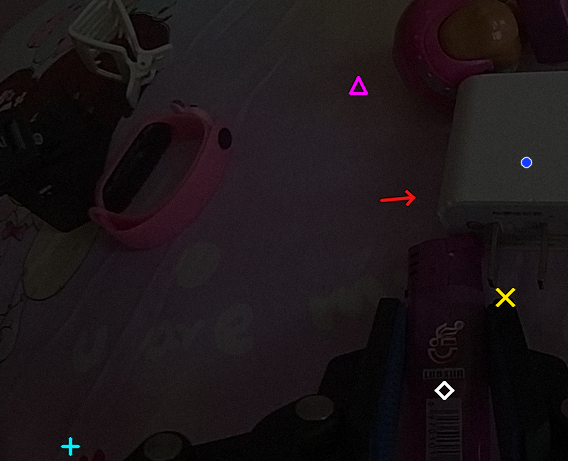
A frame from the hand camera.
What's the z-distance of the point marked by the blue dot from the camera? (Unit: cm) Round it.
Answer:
11 centimeters
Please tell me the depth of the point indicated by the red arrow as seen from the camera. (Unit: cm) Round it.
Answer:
15 centimeters
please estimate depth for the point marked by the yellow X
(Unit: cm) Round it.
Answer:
11 centimeters
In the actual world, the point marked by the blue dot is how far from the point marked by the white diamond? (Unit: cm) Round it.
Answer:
6 centimeters
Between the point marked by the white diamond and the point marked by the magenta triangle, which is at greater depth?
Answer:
The point marked by the magenta triangle
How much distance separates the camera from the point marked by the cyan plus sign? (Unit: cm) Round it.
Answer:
17 centimeters
